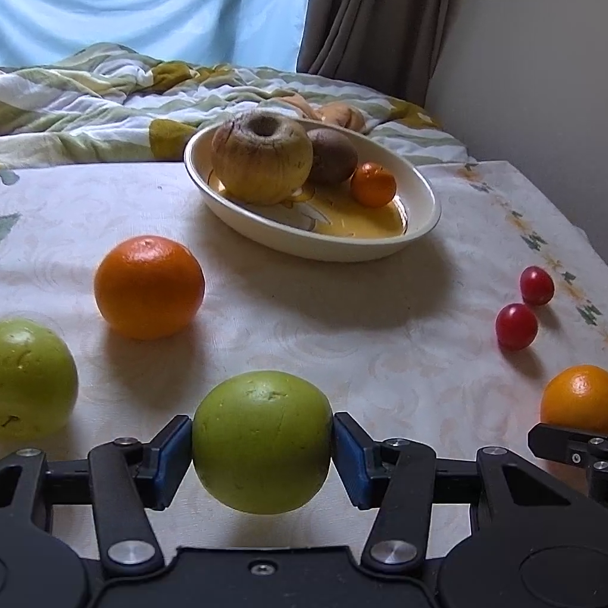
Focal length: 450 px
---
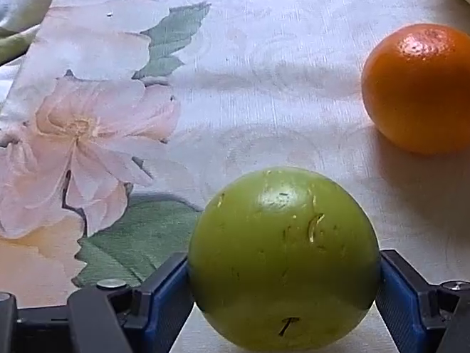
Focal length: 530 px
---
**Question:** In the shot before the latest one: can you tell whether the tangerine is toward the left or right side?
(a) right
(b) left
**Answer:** b

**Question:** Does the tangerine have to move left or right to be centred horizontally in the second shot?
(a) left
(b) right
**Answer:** a

